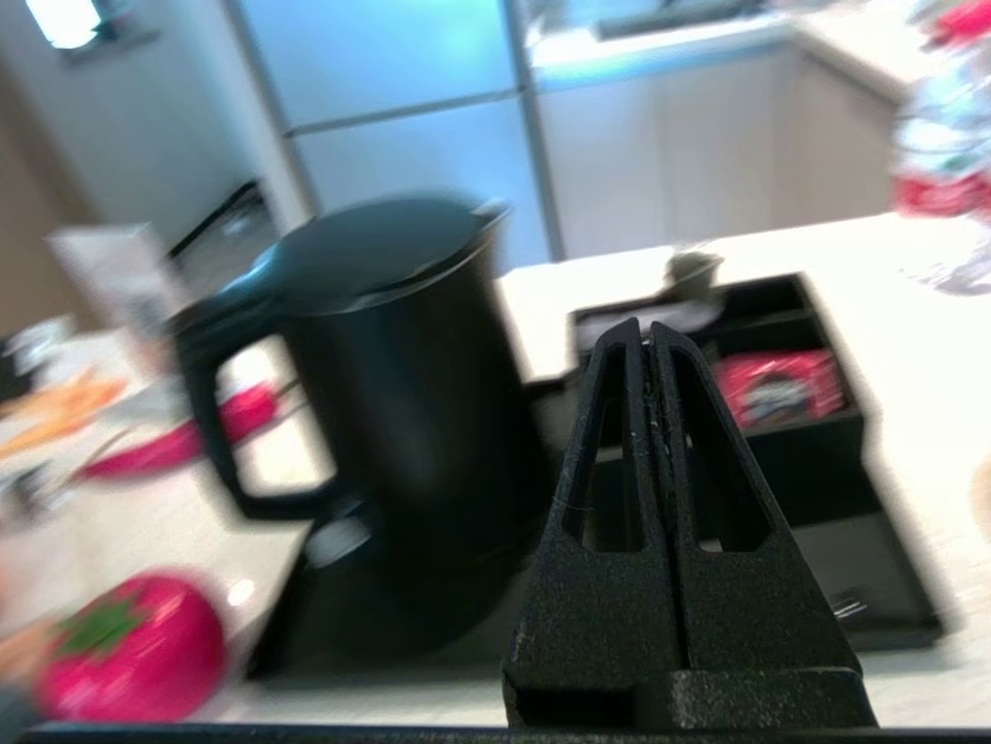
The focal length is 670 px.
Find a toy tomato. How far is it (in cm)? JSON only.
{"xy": [134, 670], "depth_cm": 31.3}
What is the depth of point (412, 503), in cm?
36.9
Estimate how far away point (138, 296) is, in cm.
55.2
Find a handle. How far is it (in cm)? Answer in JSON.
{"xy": [226, 321], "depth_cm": 30.6}
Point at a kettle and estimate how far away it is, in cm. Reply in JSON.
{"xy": [368, 287], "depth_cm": 30.2}
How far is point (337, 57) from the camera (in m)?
1.645
